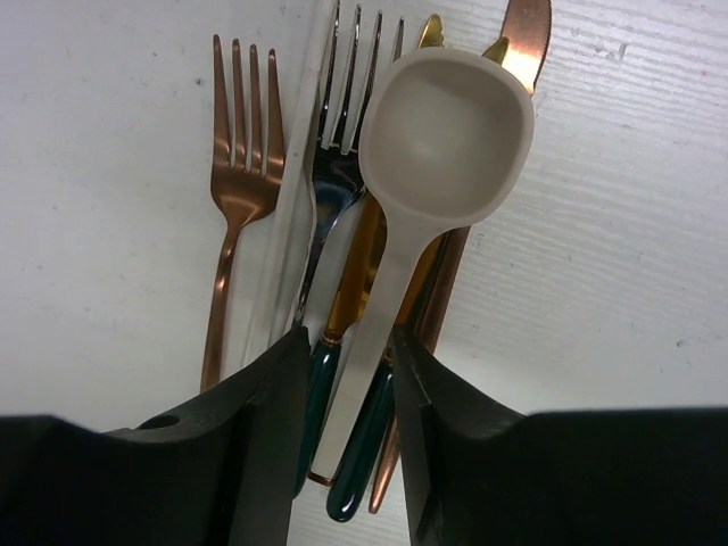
For someone facing the camera, would it be right to tell them the silver fork at (337, 182) is on their right compared to the copper utensil at (519, 50)?
Answer: yes
If I poke the left side of the copper fork at (243, 188), as seen in the image, does it move closer to the copper utensil at (519, 50)?
Answer: yes
Which side of the copper fork at (243, 188) do I nudge, left or right, so it ends up farther from the middle of the image?
Answer: right
Reading the photo row by row from the bottom, which of the silver fork at (337, 182) or the copper utensil at (519, 50) would you reach first?
Answer: the silver fork
